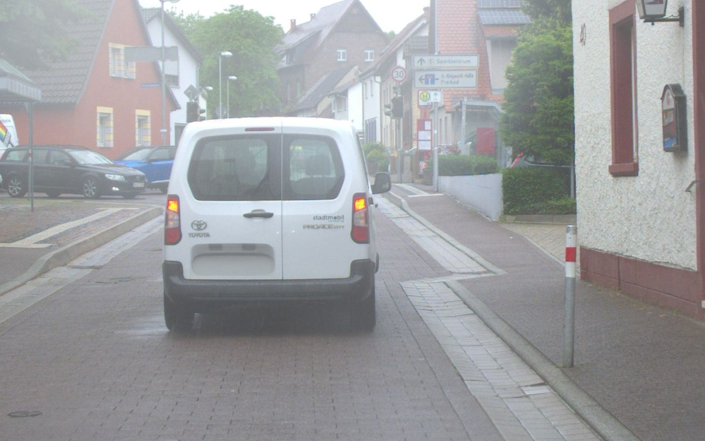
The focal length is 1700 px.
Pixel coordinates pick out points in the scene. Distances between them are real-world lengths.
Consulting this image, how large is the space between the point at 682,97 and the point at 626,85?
3213 millimetres

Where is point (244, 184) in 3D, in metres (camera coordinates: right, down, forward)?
(-0.86, -0.28, 13.56)

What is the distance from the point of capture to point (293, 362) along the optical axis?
12375mm

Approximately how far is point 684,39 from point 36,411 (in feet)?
20.5

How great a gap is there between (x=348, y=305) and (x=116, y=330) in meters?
2.24

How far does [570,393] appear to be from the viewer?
34.7 ft

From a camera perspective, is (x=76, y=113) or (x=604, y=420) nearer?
(x=604, y=420)

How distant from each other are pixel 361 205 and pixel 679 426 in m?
4.69

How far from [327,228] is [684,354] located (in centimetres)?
319

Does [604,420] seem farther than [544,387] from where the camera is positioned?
No

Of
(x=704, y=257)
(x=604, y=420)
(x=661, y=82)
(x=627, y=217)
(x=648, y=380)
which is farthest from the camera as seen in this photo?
(x=627, y=217)

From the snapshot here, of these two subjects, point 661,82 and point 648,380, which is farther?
point 661,82

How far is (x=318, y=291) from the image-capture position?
13465 millimetres

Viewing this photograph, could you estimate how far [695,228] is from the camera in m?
13.6

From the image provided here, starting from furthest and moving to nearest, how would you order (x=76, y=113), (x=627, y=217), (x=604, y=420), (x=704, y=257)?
(x=76, y=113), (x=627, y=217), (x=704, y=257), (x=604, y=420)

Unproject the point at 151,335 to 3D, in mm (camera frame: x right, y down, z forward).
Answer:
(-1670, 948, 14083)

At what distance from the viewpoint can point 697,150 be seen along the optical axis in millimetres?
13357

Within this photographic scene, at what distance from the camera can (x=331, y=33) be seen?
44.1 ft

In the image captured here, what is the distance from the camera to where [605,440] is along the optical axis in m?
9.14

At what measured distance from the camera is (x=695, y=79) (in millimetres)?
13395

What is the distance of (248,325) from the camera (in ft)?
44.8

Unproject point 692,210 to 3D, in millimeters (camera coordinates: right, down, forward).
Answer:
(2715, -82, 13657)

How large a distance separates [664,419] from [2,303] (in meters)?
9.62
